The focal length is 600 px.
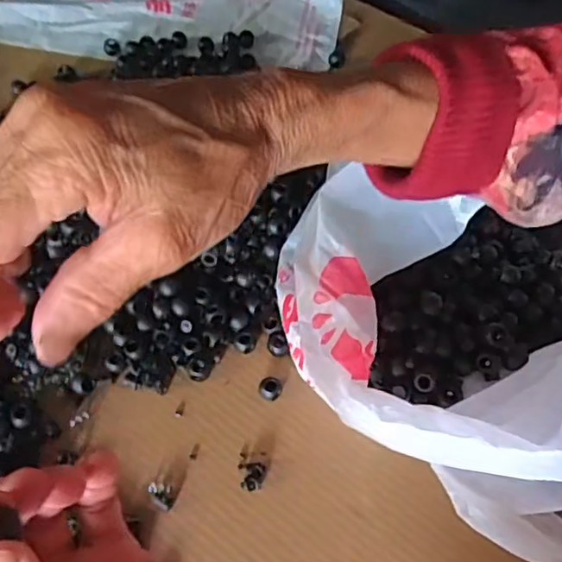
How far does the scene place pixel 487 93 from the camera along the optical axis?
24.3 centimetres

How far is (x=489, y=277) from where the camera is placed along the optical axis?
1.299 ft

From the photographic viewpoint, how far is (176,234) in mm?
182

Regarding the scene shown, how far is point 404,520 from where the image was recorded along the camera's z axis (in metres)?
0.36

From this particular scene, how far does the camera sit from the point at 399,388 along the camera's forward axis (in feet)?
1.18

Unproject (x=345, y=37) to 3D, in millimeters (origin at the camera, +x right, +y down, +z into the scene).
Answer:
(64, -241, 629)

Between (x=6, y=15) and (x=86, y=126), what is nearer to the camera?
(x=86, y=126)

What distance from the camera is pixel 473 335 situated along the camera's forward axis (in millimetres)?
373

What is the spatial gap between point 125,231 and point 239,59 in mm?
441

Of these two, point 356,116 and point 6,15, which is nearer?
point 356,116

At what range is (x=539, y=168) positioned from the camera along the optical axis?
271 mm

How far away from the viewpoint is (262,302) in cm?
43.5

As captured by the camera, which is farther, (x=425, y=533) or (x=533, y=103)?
(x=425, y=533)

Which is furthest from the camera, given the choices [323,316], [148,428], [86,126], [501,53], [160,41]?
[160,41]

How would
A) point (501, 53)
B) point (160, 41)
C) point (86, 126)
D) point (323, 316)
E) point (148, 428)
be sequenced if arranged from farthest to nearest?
point (160, 41), point (148, 428), point (323, 316), point (501, 53), point (86, 126)

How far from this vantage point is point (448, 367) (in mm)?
369

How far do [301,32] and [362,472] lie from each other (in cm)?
44.8

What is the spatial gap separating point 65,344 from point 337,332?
0.17m

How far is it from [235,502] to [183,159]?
249 millimetres

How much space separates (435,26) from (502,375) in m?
0.43

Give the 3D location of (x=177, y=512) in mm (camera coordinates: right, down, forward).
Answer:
(-63, 141, 353)

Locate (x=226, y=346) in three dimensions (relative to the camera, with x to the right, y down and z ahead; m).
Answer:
(-0.038, 0.047, 0.415)

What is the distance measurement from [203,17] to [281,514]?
497 mm
